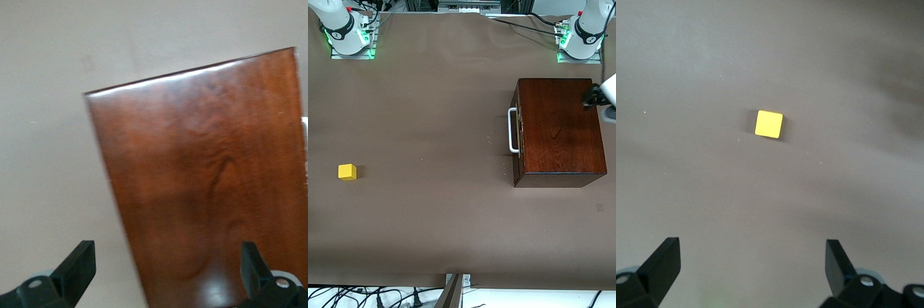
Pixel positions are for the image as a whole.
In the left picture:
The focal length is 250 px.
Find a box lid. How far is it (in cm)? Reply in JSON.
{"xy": [214, 186], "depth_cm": 32.3}
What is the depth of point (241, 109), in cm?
30.1
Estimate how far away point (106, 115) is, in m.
0.30
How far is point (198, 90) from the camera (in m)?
0.30
